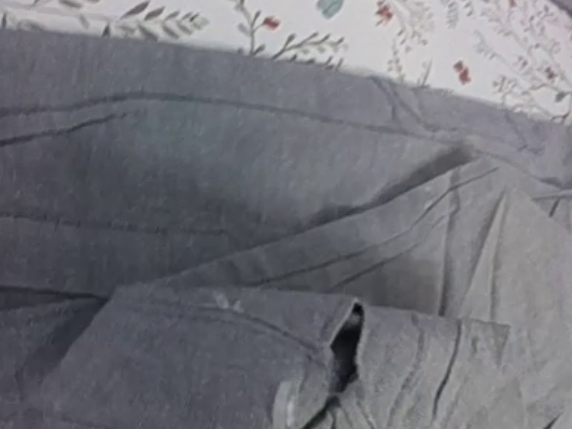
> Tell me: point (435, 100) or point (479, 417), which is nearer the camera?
point (479, 417)
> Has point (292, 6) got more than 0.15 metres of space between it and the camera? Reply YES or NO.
YES
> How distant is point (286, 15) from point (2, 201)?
0.163 metres
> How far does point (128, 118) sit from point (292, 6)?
0.116 metres
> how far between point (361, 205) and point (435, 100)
0.098 metres
